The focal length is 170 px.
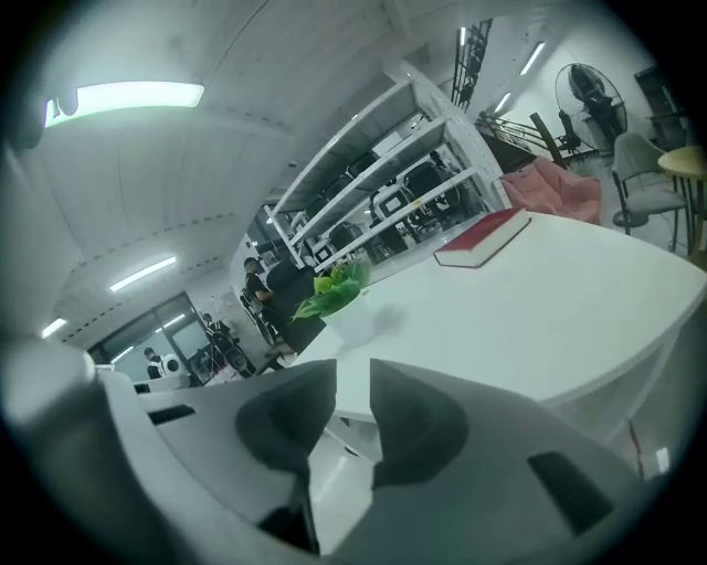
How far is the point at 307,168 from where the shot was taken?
1.366m

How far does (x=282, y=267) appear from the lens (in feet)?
3.388

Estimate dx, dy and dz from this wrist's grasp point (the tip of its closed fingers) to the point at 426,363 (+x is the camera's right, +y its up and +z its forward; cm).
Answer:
(10.8, -6.1, 9.3)

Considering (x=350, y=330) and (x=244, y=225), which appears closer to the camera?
(x=350, y=330)

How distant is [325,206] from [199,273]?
4022mm

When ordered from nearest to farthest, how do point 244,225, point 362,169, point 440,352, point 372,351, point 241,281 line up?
point 440,352 → point 372,351 → point 362,169 → point 244,225 → point 241,281

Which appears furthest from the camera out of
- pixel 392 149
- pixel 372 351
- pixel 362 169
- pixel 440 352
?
pixel 362 169

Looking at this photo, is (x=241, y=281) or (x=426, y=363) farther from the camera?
(x=241, y=281)

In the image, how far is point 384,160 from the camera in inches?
42.31

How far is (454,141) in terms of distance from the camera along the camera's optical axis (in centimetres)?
110.8

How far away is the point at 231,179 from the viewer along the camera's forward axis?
191.9 cm

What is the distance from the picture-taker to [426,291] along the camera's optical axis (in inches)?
15.24

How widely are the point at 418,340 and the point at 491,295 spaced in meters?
0.144

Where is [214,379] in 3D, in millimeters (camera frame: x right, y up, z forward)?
(-2851, -2074, 2563)

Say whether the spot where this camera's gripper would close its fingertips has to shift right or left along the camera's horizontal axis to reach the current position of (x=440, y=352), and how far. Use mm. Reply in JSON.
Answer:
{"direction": "right", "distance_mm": 128}

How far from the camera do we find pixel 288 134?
163.5 centimetres

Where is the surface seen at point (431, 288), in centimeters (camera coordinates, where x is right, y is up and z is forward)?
(19.6, -2.2, 38.8)

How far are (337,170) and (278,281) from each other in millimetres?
1420

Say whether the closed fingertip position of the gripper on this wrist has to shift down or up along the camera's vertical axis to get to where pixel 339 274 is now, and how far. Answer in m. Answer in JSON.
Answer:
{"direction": "up", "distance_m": 0.064}

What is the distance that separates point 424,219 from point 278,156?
4270 mm

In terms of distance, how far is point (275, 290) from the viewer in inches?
45.07

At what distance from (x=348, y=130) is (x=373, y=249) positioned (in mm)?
3294

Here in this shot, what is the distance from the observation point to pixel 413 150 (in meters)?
1.146

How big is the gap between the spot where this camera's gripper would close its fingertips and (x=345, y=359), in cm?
25.1

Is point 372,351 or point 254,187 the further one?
point 254,187

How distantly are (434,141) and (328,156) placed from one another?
3.190 feet

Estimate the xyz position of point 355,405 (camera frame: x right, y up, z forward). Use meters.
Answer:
(0.004, -0.176, 0.200)
